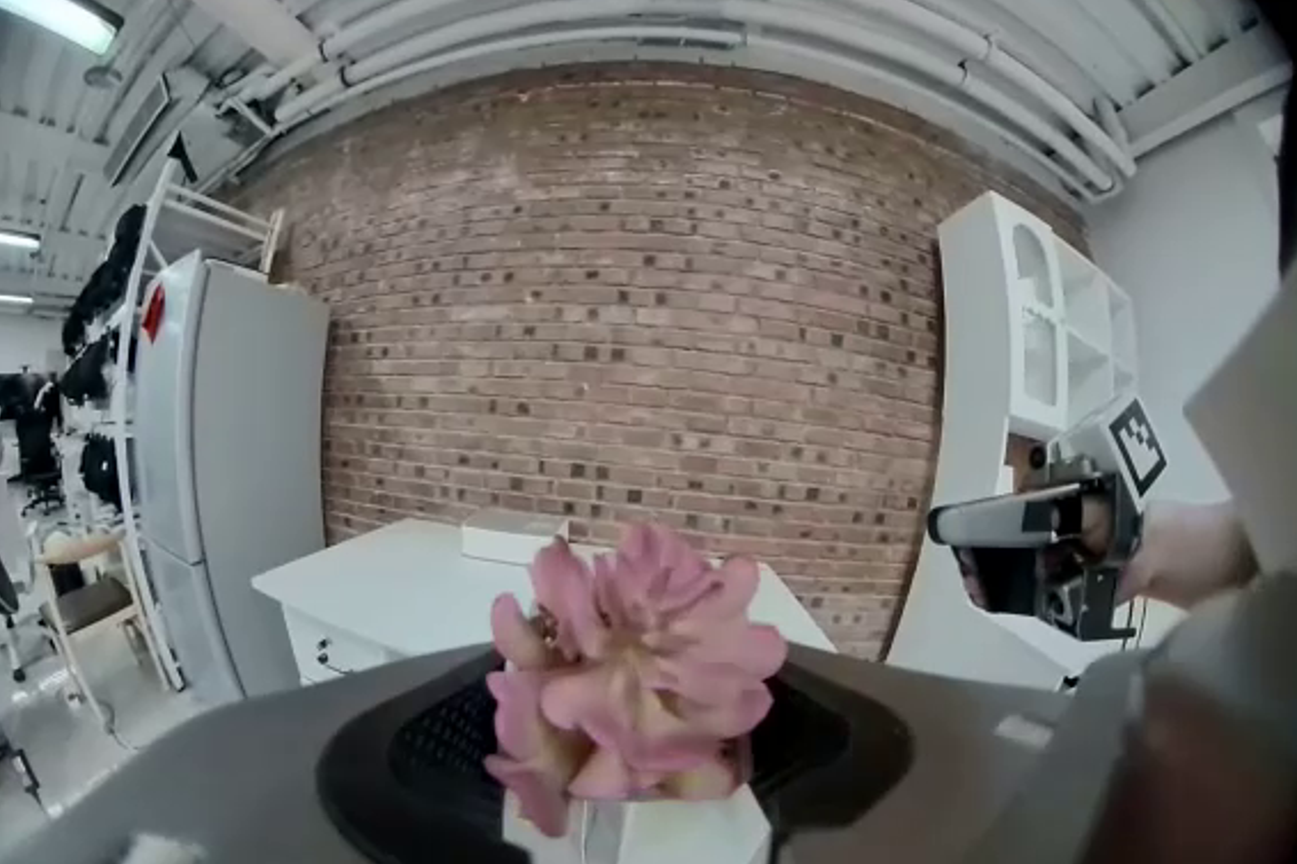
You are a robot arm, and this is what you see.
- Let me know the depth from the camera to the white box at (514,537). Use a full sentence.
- In camera coordinates, the white box at (514,537) has a depth of 84.5 cm.
